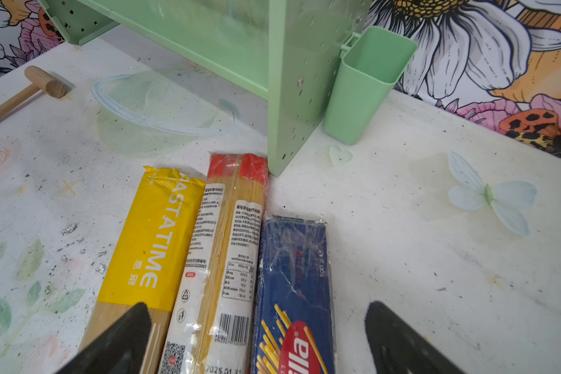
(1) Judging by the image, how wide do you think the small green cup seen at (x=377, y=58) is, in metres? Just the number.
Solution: 0.058
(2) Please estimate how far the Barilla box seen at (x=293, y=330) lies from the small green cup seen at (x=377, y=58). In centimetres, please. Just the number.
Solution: 31.2
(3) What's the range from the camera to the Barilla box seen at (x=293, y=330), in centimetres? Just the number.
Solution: 18.2
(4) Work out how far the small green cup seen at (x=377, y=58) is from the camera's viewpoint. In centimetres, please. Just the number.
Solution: 28.7
